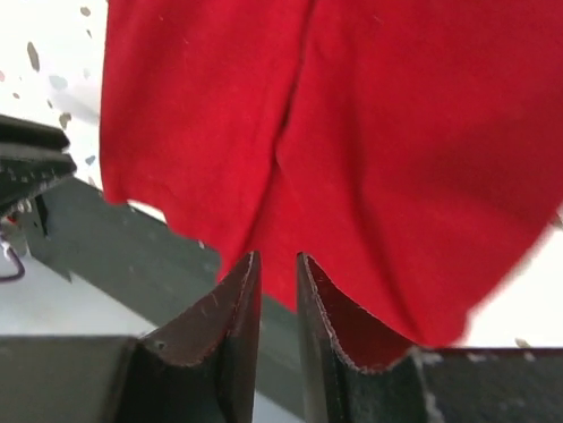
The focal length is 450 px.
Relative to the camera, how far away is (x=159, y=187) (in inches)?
11.32

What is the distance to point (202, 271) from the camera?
0.31 metres

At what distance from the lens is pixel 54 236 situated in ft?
1.34

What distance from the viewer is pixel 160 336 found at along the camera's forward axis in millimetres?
80

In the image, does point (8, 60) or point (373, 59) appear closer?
point (373, 59)

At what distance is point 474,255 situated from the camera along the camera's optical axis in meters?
0.19

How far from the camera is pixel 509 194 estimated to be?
0.17 metres

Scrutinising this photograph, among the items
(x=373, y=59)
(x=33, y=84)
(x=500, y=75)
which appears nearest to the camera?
(x=500, y=75)

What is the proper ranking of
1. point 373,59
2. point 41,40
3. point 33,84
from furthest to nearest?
point 33,84
point 41,40
point 373,59

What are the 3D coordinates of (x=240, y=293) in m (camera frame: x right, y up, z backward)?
(-0.010, -0.019, -0.105)

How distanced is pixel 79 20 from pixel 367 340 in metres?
0.27

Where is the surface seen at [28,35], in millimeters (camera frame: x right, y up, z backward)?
(-173, 120, -302)

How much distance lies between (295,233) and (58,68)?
203 mm

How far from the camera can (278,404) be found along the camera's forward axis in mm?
320

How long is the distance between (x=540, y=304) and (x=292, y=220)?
0.12 metres

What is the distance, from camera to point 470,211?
0.18 m

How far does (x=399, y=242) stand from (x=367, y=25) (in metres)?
0.10

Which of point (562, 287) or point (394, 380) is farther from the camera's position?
point (562, 287)

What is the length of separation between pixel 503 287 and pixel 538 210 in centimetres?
4.1

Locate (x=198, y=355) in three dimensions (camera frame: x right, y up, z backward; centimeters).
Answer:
(-1.3, -2.2, -6.9)

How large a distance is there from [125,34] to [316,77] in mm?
121

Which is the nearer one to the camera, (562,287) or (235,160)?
(562,287)

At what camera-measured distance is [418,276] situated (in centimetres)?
20.9
